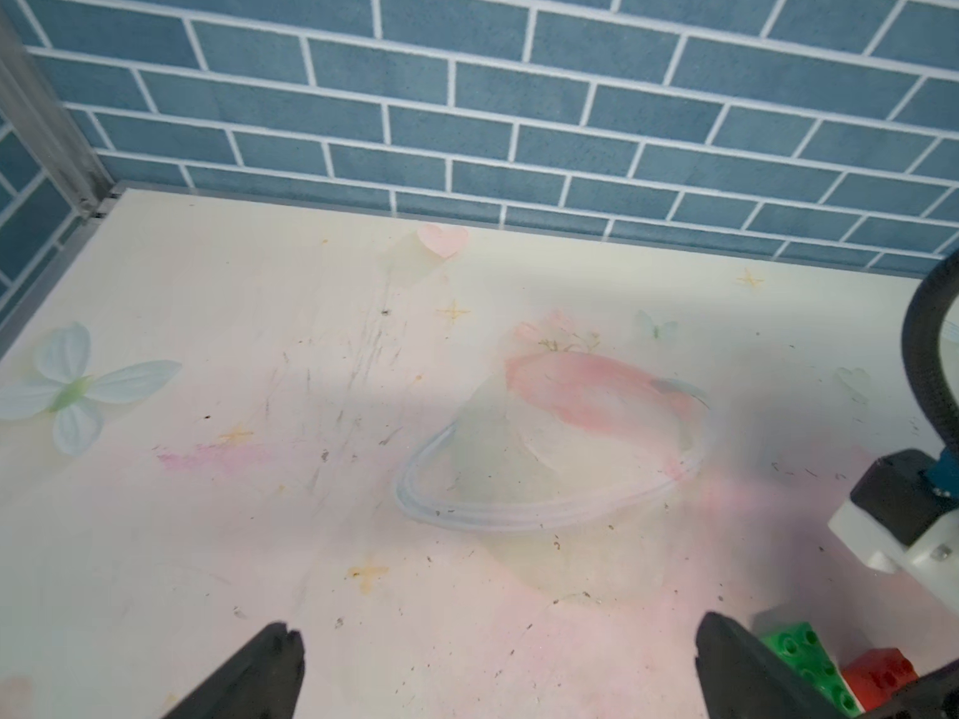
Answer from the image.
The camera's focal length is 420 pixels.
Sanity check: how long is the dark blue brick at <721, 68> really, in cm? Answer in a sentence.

The estimated length of the dark blue brick at <721, 68> is 19.8 centimetres.

